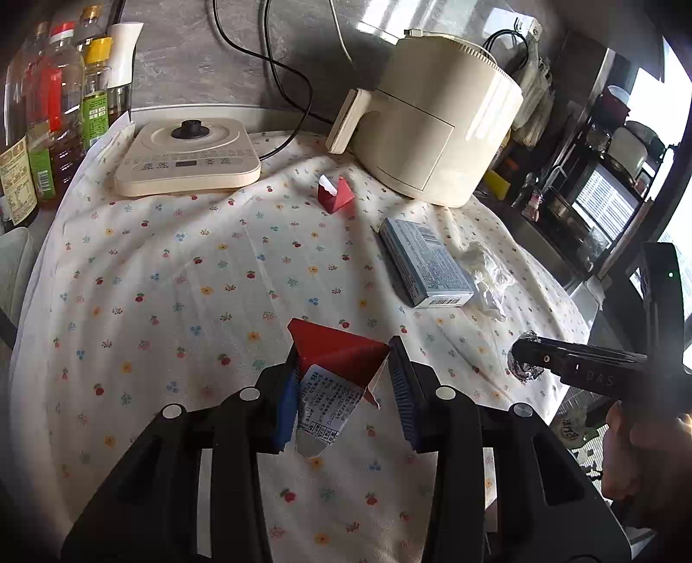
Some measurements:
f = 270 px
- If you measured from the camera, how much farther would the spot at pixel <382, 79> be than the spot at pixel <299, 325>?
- 9.0 inches
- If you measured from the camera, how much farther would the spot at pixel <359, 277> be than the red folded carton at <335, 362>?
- 5.1 inches
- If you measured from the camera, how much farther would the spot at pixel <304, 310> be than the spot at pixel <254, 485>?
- 5.8 inches
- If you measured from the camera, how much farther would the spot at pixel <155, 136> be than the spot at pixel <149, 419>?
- 6.3 inches
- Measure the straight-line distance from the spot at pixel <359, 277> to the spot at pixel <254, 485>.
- 7.7 inches
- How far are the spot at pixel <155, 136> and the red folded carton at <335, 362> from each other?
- 14.9 inches
